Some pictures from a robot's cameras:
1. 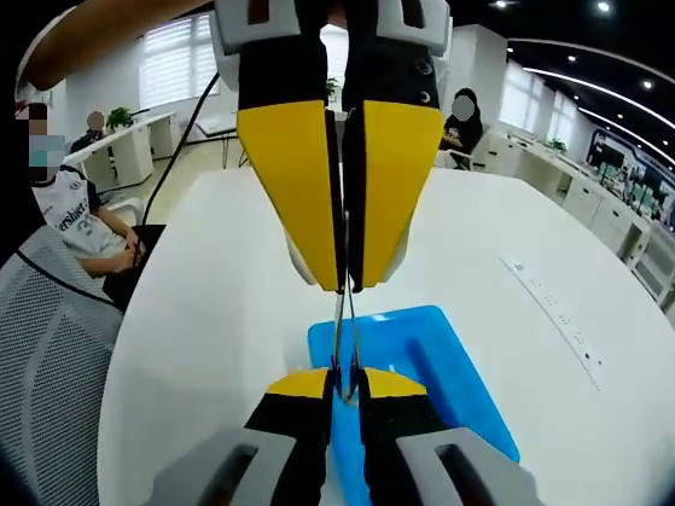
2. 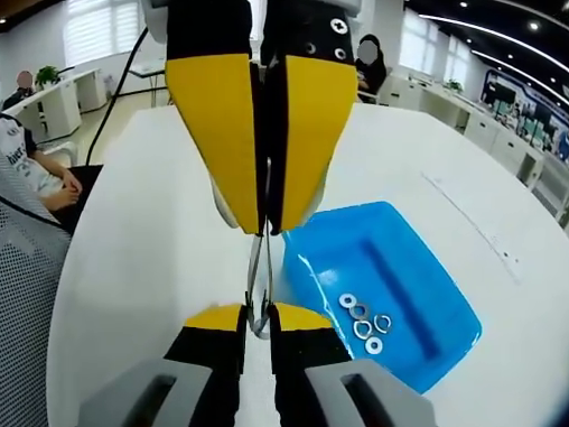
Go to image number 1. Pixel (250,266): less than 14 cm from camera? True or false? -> false
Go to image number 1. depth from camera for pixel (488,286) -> about 31.8 cm
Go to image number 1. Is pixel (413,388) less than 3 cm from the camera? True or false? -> false
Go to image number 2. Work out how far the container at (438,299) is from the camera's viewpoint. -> about 16.7 cm
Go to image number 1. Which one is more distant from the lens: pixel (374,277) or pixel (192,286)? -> pixel (192,286)
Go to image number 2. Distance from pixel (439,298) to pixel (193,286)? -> about 21.8 cm
